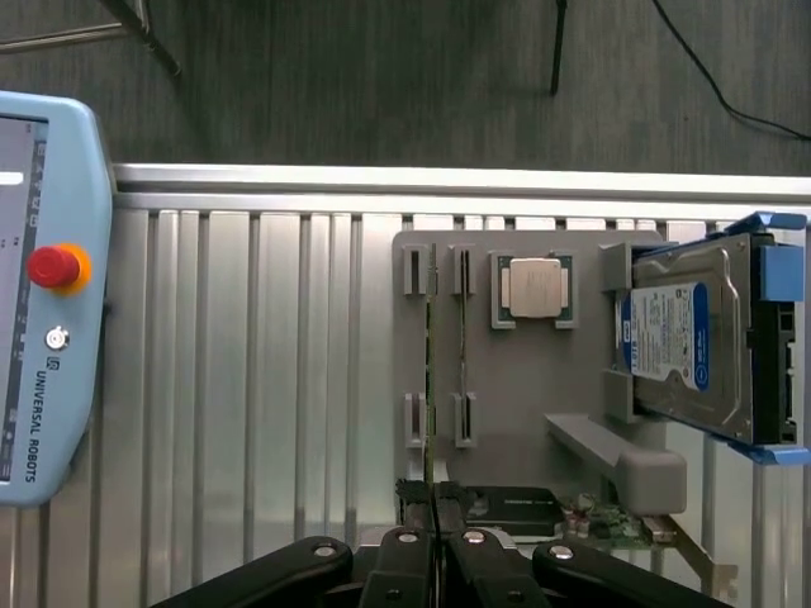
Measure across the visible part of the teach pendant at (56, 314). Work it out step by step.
True size ≈ 28.4 cm
Endpoints: (56, 98), (56, 492)
Apparent size = 492 - 98 = 394 px
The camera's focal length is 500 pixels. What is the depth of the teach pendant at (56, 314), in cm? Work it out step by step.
Distance from the camera = focal length · true size / apparent size = 500 · 28.4 / 394 = 36.0 cm
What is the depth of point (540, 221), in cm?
39.0
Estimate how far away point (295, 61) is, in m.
1.24
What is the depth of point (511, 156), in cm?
125.0
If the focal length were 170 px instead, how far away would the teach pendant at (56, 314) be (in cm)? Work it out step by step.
Distance from the camera = focal length · true size / apparent size = 170 · 28.4 / 394 = 12.3 cm
